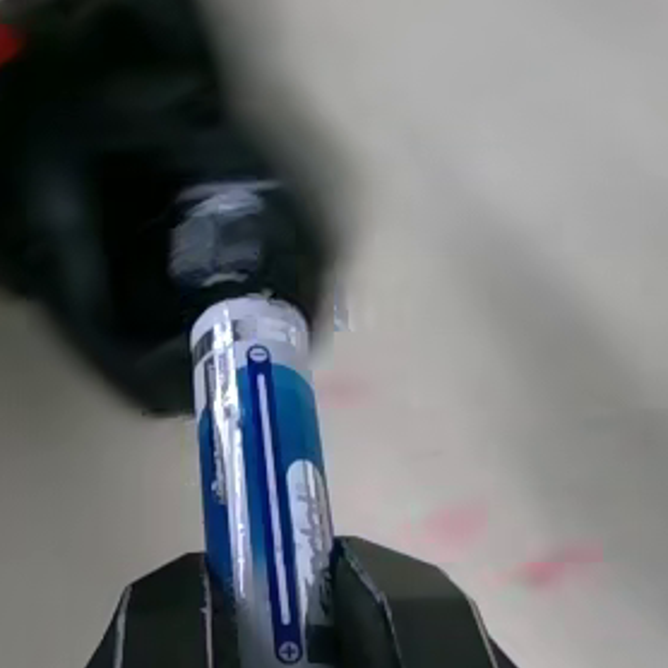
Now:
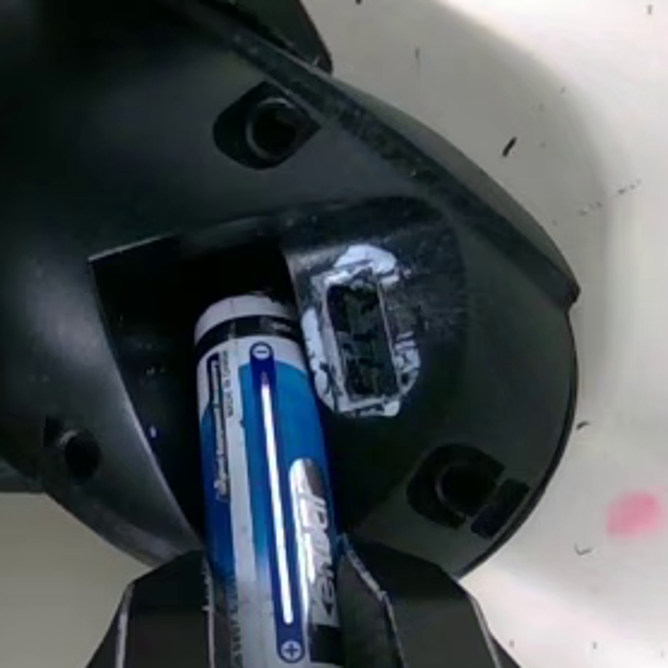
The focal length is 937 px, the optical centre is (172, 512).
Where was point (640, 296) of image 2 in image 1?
[378, 288]
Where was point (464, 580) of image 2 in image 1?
hidden
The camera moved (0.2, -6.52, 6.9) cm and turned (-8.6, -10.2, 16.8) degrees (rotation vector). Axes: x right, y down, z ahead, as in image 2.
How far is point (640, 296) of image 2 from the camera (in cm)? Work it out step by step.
Match in image 1: (378, 288)
Lens distortion: too large to triangulate
Estimated depth ~ 10.7 cm
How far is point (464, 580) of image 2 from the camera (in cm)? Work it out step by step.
Match in image 1: hidden, so can't triangulate
Estimated depth ~ 11.7 cm
